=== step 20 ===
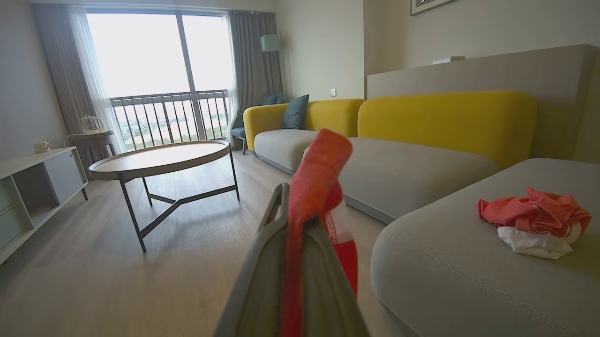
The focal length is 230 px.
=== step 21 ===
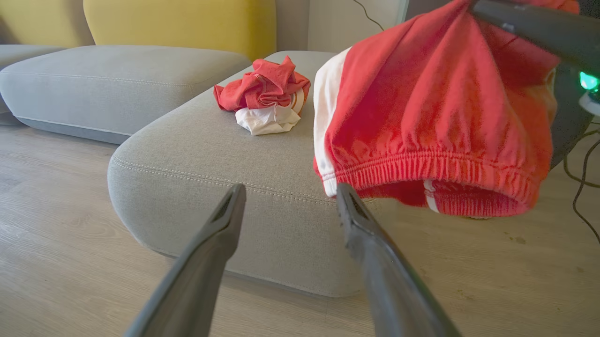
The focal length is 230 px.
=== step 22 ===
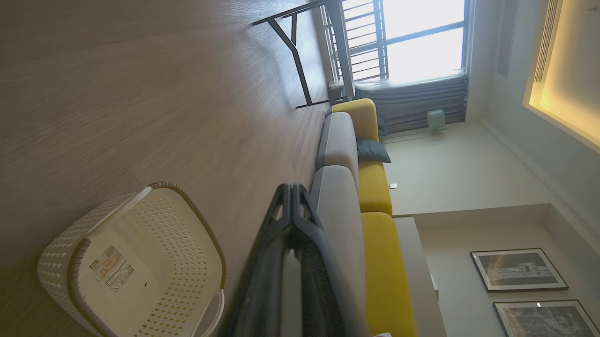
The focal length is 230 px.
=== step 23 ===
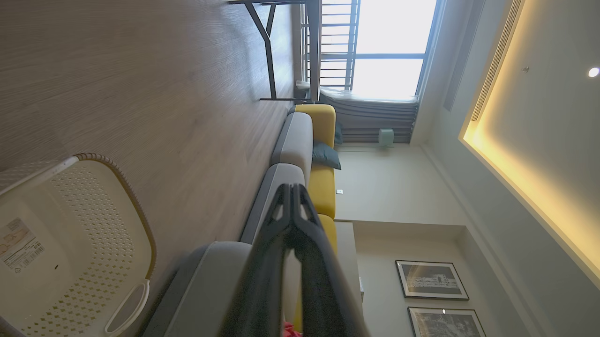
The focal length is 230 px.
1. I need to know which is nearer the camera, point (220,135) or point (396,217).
Point (220,135).
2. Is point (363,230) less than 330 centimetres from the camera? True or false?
True.
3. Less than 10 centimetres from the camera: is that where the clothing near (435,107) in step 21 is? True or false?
False.
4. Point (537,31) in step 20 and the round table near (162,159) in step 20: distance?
227.6 centimetres.
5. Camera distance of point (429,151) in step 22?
306.3 centimetres.
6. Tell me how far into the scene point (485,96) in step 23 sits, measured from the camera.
243.0 centimetres.
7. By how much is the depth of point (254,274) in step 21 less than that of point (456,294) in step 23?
157.7 centimetres.
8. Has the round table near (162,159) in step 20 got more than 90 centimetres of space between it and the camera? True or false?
True.
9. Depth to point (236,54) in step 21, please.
110.1 centimetres.
